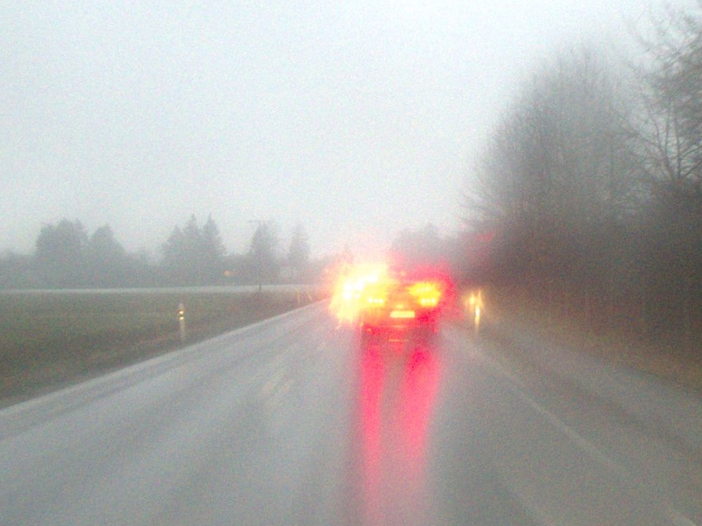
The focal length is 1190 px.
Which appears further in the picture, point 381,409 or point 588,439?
point 381,409

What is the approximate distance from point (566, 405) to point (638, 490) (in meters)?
6.50

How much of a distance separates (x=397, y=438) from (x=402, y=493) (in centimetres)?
1582

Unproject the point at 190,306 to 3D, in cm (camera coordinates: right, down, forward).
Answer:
(-464, 119, 3482)

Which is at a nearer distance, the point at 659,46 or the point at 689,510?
the point at 689,510

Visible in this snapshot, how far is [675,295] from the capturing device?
105ft

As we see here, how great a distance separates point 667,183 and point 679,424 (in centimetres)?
1734

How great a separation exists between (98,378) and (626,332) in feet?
72.1

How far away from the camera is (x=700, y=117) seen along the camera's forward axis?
2062cm

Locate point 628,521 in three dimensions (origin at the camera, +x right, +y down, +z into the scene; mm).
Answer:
(1771, 1579, 7502)

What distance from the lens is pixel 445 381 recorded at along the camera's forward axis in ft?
79.8

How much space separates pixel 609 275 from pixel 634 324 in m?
3.15

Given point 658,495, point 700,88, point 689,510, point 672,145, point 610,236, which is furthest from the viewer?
point 610,236

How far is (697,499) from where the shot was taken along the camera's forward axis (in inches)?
352

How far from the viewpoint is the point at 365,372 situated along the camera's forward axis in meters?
24.3

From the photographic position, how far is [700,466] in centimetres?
1085

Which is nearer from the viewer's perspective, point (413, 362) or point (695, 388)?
point (695, 388)

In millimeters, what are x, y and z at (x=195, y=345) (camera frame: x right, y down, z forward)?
(-4003, 2036, 30809)

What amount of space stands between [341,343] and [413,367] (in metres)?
1.54

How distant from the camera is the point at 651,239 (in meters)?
36.1

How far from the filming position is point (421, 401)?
2413 centimetres

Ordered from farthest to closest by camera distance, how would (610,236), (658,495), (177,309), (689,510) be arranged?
(610,236) → (177,309) → (658,495) → (689,510)

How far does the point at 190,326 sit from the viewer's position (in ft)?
114
